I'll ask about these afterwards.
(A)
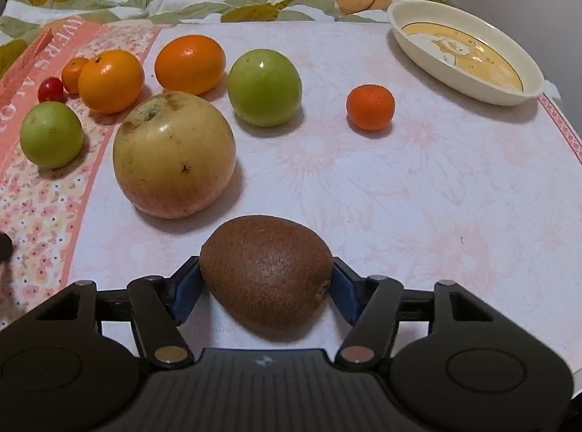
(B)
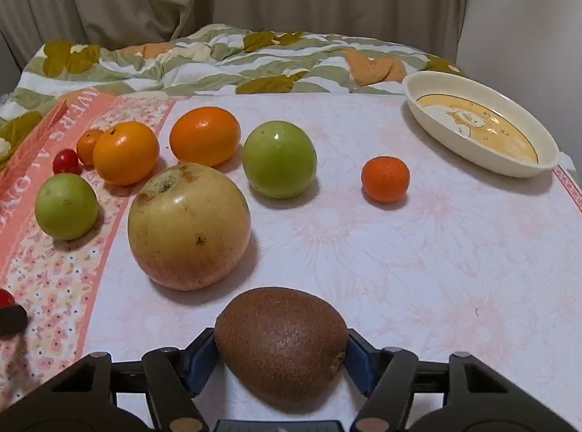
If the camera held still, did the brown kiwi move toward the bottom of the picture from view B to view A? no
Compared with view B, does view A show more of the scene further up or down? down
